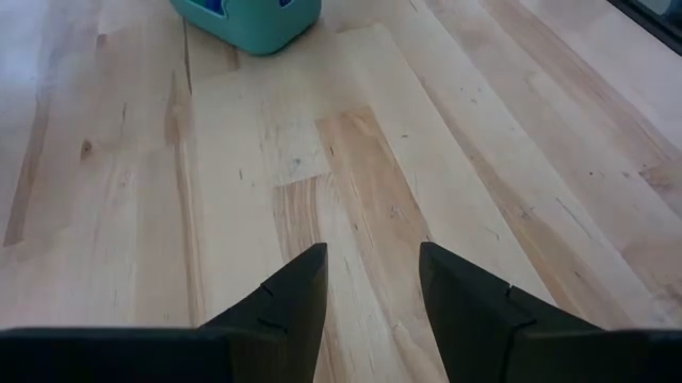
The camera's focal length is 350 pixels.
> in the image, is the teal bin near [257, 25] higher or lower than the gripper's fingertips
higher
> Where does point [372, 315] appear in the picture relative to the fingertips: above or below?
below
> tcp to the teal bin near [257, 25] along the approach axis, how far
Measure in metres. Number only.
0.197
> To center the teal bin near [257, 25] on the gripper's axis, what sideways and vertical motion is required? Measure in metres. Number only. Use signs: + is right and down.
(-0.078, -0.088)
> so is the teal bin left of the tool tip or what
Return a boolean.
true
